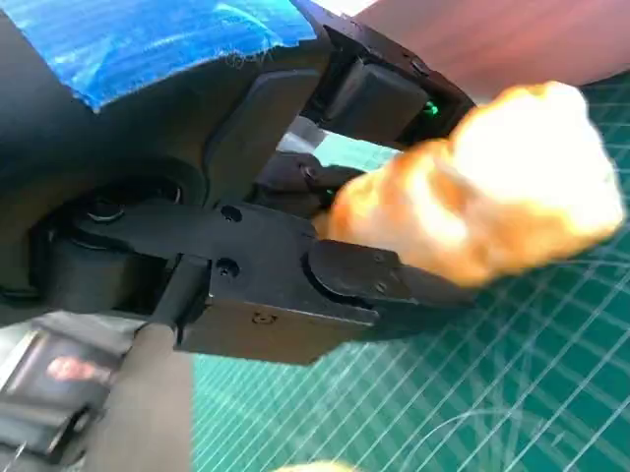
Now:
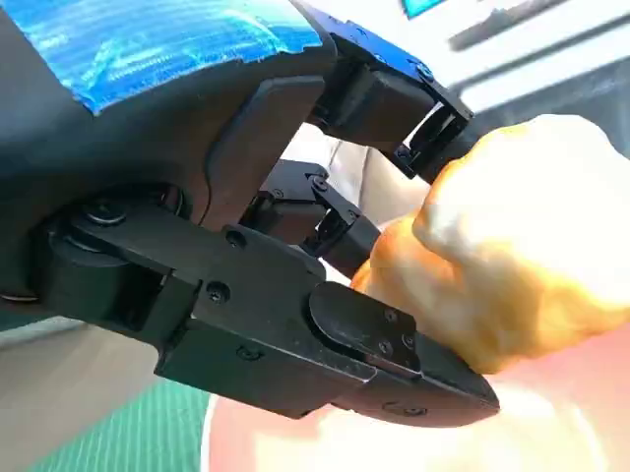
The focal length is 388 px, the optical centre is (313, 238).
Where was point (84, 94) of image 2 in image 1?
moved
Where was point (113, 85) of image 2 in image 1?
moved
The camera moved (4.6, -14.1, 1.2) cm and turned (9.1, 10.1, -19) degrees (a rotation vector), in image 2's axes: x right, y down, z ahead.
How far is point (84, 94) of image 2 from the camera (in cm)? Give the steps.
In image 1: it moved, so can't triangulate
Estimated depth ≈ 4.9 cm
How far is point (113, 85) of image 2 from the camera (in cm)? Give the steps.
In image 1: it moved, so can't triangulate
Estimated depth ≈ 5.0 cm
